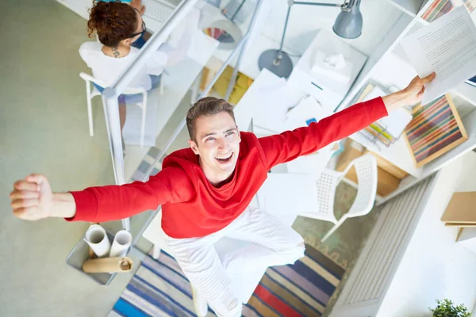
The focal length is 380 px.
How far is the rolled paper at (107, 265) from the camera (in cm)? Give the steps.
Edge pixels: (82, 266), (132, 264)
Physical span ≈ 27.8 cm
Span in pixels = √((132 - 82)² + (266 - 264)²) = 50 px
Distance from the camera = focal length · physical span / span in pixels = 380 · 27.8 / 50 = 211.3 cm
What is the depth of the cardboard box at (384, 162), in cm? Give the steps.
Edge pixels: (365, 151), (405, 177)
Physical span ≈ 34.4 cm
Span in pixels = √((405 - 365)² + (177 - 151)²) = 48 px
Distance from the camera = focal length · physical span / span in pixels = 380 · 34.4 / 48 = 272.3 cm
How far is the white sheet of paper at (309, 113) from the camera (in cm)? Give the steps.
Edge pixels: (285, 128), (325, 109)
Physical span ≈ 26.3 cm
Span in pixels = √((325 - 285)² + (128 - 109)²) = 44 px
Distance from the camera = focal length · physical span / span in pixels = 380 · 26.3 / 44 = 227.1 cm
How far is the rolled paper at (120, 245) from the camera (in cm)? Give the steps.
Edge pixels: (125, 229), (117, 257)
Physical span ≈ 15.6 cm
Span in pixels = √((125 - 117)² + (257 - 229)²) = 29 px
Distance from the camera = focal length · physical span / span in pixels = 380 · 15.6 / 29 = 204.4 cm
